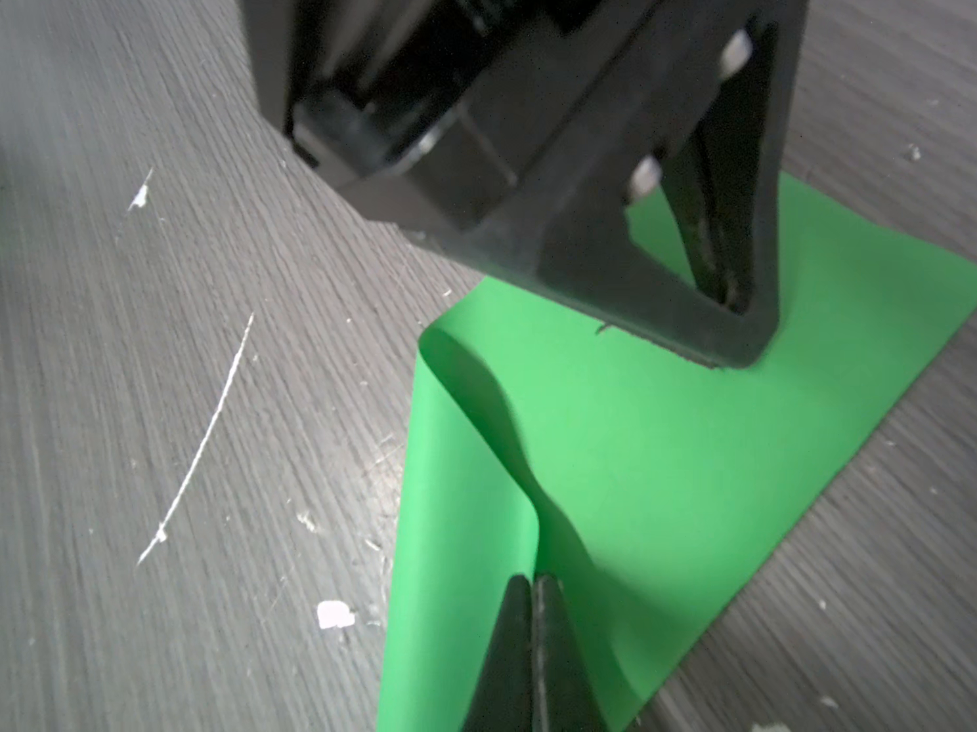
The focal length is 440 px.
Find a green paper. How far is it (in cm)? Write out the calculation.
Location: (665, 462)
Endpoints: (453, 308), (760, 565)
Size in the image = √((760 - 453)² + (565 - 308)²) = 400 px
Physical size ≈ 9.6 cm
Distance = focal length · physical size / size in the image = 440 · 9.6 / 400 = 10.6 cm
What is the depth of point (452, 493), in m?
0.110
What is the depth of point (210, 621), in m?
0.124
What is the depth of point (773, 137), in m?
0.072
